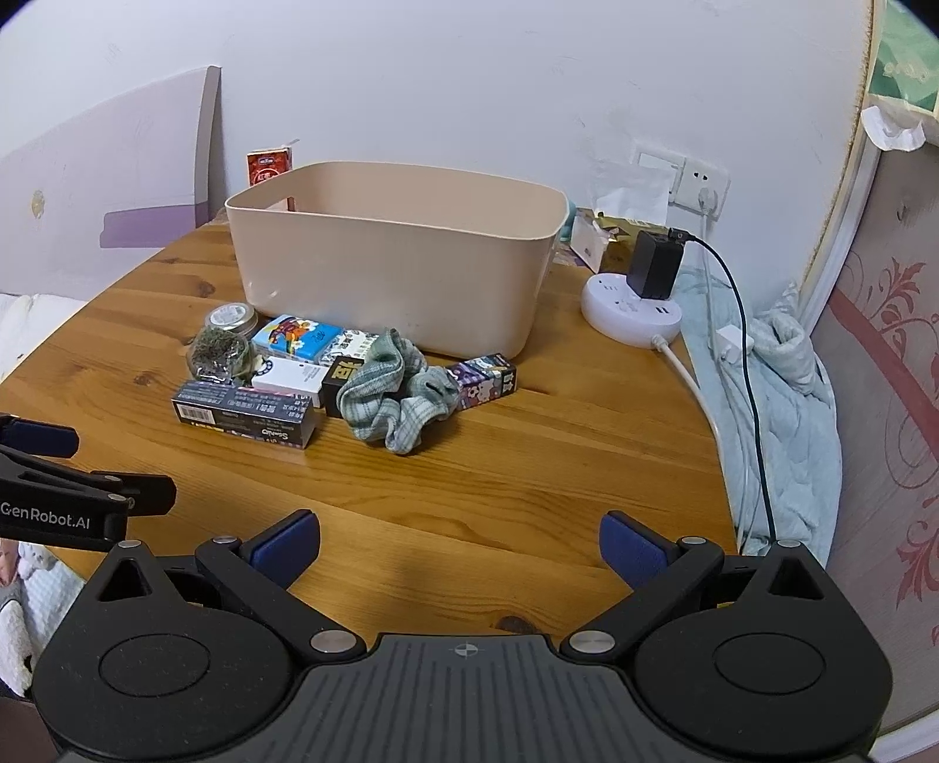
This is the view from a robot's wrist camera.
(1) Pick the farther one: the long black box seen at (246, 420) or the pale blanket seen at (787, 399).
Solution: That would be the pale blanket.
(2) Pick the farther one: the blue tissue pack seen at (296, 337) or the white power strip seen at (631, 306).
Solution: That would be the white power strip.
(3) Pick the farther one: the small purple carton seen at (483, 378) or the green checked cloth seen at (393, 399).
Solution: That would be the small purple carton.
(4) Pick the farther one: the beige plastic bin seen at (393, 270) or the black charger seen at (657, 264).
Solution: That would be the black charger.
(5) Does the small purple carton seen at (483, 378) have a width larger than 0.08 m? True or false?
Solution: false
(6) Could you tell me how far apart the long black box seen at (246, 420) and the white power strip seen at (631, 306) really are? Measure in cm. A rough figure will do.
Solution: Just about 36 cm.
